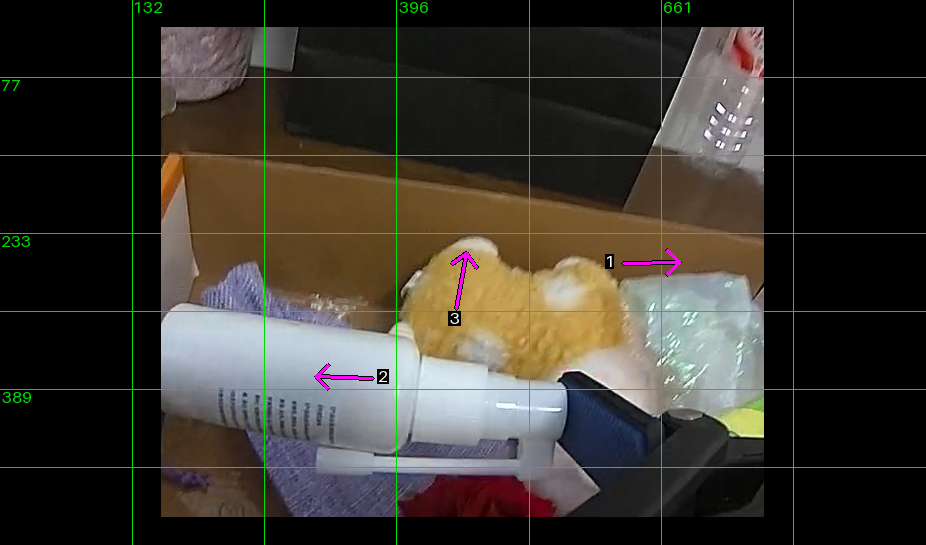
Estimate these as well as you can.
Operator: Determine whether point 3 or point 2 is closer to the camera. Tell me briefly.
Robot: Between point 2 and point 3, the nearer to the camera turns out to be point 2.
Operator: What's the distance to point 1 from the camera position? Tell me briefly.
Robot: Measured from the camera, point 1 is 32.4 cm away.
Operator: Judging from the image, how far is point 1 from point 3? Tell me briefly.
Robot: The distance from point 1 to point 3 is 12.8 cm.
